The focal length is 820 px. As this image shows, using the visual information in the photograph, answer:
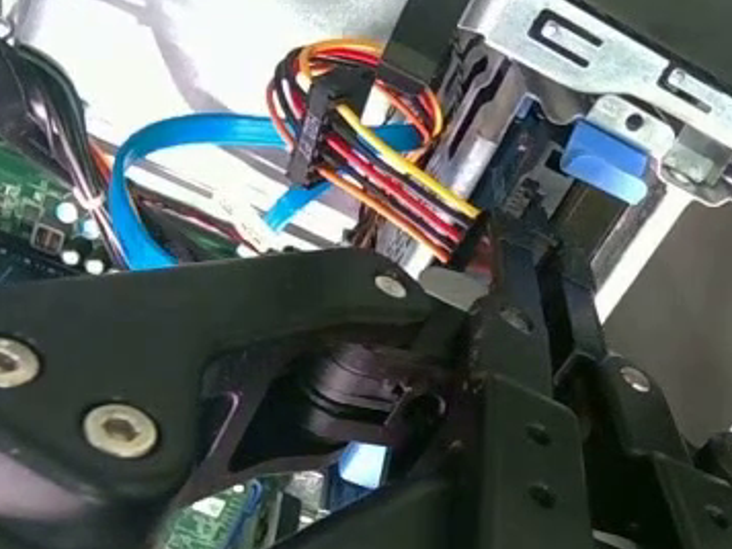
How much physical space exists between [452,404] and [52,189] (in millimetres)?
258

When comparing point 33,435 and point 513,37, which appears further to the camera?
point 513,37

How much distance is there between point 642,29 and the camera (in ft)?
0.421

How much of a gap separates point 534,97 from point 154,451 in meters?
0.114

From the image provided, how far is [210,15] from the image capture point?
11.99 inches

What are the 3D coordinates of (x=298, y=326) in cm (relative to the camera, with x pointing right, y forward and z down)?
(-0.8, 9.7, 0.6)

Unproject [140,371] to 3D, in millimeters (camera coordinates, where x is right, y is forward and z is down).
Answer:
(-21, 79, 9)

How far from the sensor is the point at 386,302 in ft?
0.368

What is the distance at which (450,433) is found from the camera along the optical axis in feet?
0.311

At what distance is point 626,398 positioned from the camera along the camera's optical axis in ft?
0.386

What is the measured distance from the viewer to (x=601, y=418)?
0.114 m

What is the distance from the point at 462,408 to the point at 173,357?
34 mm

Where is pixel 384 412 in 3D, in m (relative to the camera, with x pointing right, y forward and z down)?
(0.003, 0.115, 0.020)

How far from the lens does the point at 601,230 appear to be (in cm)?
16.6

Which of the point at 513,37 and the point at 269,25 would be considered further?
the point at 269,25

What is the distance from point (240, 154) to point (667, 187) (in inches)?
8.03

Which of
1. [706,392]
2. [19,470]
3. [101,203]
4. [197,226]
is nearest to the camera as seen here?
[19,470]

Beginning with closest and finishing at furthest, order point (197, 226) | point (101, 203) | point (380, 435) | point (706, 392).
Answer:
point (380, 435) → point (706, 392) → point (101, 203) → point (197, 226)

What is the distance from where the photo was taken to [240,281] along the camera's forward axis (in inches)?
3.90

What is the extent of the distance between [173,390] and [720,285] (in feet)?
0.636

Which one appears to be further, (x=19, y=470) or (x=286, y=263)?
(x=286, y=263)

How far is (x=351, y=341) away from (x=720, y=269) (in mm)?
166

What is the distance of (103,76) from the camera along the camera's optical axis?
0.319 meters
